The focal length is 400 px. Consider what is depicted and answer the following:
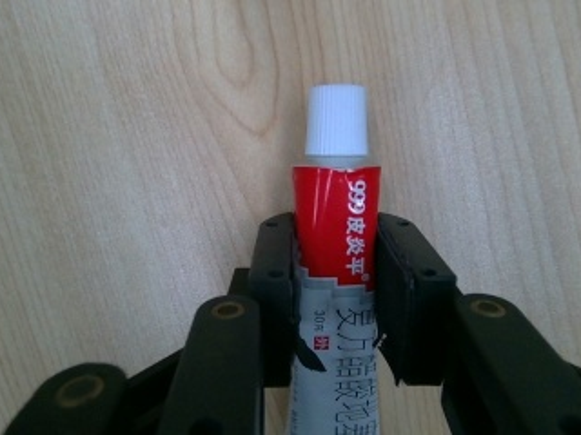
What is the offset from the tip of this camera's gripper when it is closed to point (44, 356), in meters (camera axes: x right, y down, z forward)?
(-0.082, 0.033, 0.001)

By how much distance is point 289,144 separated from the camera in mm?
106

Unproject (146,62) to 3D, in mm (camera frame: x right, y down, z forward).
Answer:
(-38, -40, 103)

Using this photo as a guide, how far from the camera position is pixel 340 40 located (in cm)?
10.3

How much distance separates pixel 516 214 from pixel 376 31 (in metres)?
0.064

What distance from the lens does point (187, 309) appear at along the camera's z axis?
0.112 metres

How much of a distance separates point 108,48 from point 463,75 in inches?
3.70

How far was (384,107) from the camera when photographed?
10.5 cm

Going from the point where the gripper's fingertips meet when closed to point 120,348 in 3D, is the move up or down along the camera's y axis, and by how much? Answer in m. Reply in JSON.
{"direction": "down", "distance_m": 0.031}

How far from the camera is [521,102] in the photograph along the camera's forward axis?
0.346 ft

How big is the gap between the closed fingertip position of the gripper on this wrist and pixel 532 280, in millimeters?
60

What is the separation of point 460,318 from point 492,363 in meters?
0.011

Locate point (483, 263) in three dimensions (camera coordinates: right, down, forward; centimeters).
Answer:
(5.6, 1.3, 11.2)

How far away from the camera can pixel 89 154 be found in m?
0.106

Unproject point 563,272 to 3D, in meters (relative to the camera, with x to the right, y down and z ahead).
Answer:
(0.080, 0.016, 0.112)

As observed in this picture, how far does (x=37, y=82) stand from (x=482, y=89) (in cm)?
11.8

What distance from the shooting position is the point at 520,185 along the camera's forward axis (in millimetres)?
109

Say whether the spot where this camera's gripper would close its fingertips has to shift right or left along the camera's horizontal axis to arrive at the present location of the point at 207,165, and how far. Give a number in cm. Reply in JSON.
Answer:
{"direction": "left", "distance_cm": 3.4}

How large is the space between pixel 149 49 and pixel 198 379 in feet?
0.281

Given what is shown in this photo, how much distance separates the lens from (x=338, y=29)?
0.102 meters

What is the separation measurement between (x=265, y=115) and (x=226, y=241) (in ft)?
0.119

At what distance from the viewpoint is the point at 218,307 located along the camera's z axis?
69mm
